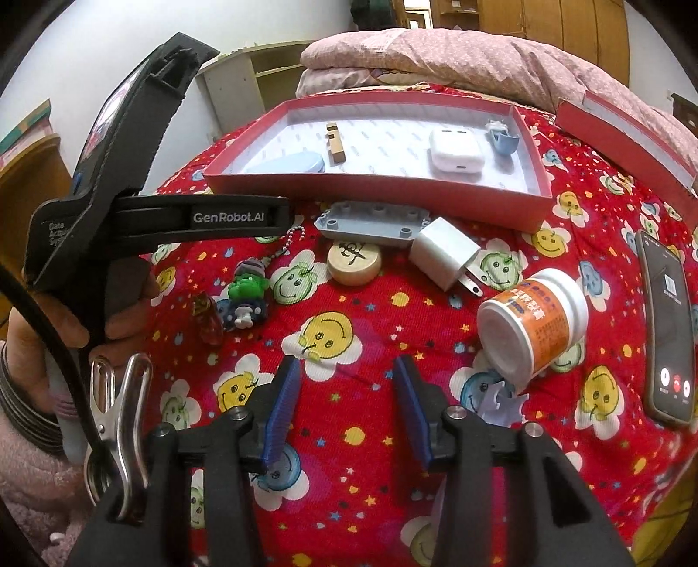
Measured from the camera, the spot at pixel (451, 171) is 7.2 inches away.
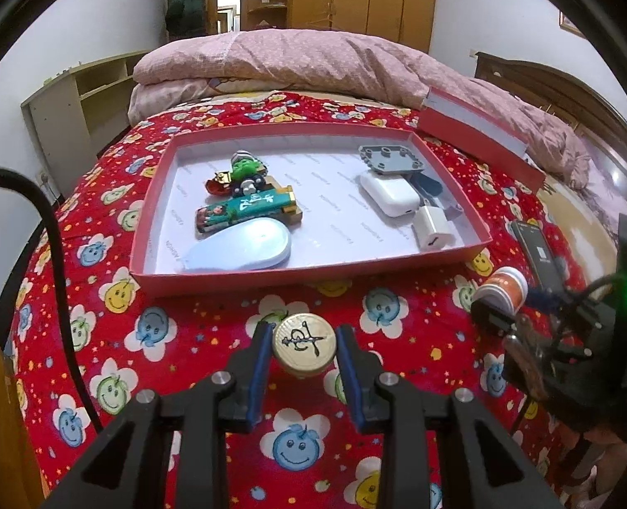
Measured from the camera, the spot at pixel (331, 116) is 16.0 inches away.
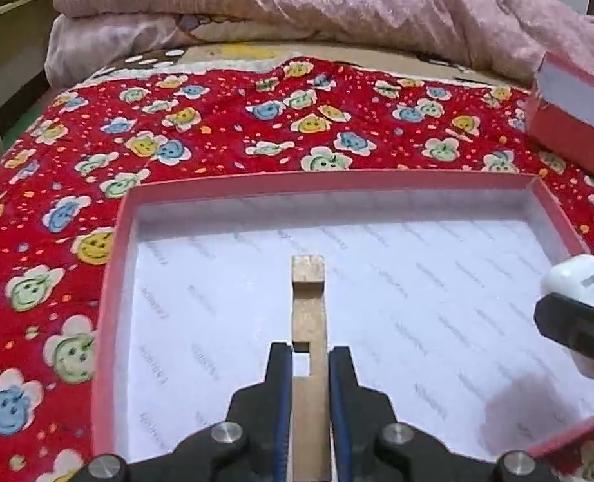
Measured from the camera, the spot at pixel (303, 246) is 9.2 inches away.
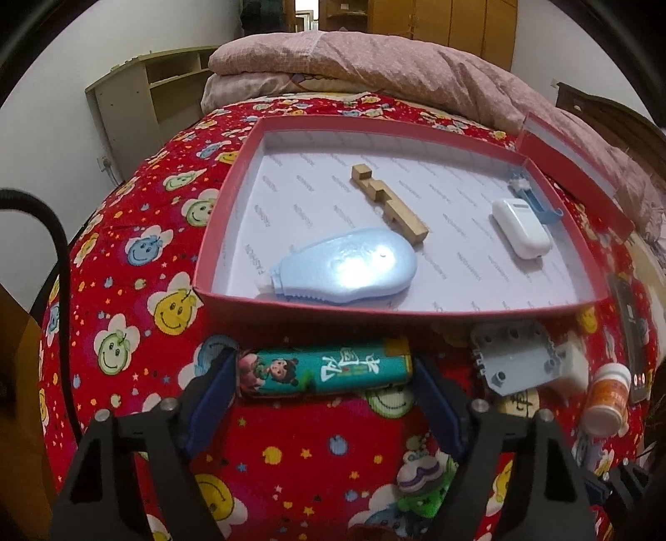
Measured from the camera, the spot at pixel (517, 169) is 7.7 inches away.
